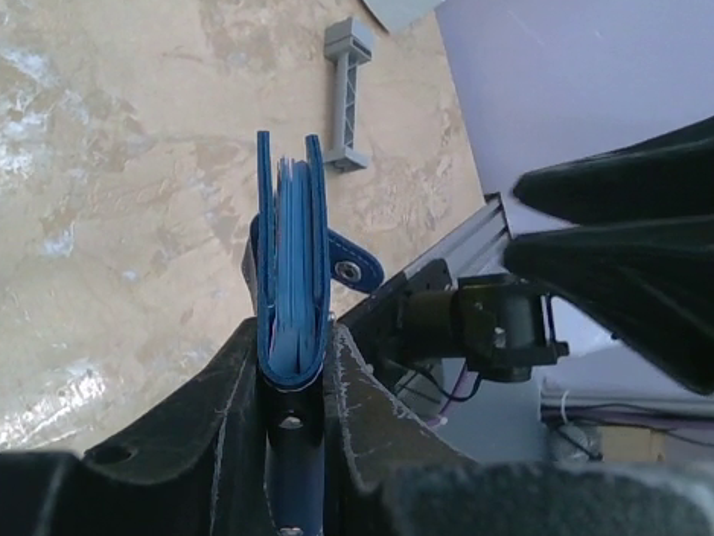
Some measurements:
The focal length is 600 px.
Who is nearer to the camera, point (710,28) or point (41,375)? Point (41,375).
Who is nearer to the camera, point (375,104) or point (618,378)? Point (375,104).
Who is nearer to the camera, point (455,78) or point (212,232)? Point (212,232).
